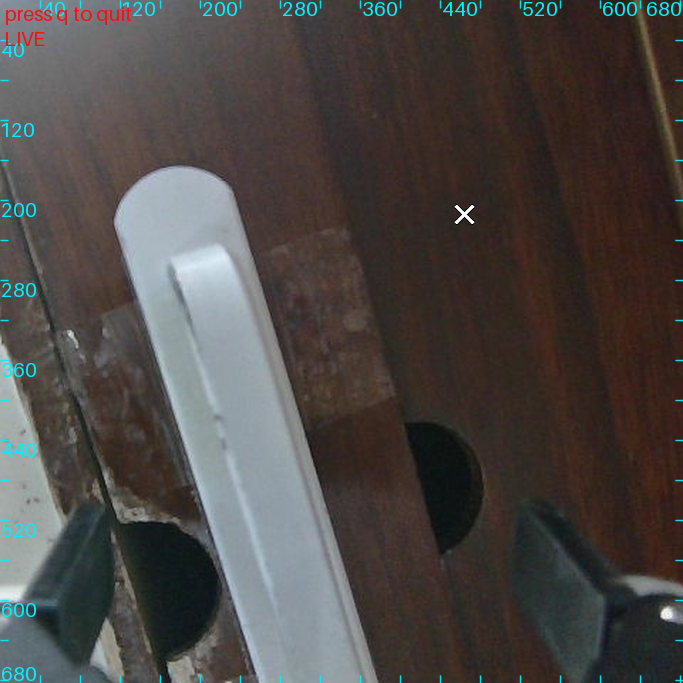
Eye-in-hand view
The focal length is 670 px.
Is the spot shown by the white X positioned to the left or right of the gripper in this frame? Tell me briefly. Going by the photo, right.
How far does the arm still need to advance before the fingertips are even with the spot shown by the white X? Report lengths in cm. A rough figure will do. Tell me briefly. Close to 4 cm.
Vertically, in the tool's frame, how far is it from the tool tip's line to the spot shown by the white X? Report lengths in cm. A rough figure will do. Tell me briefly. Looks like 7 cm up.
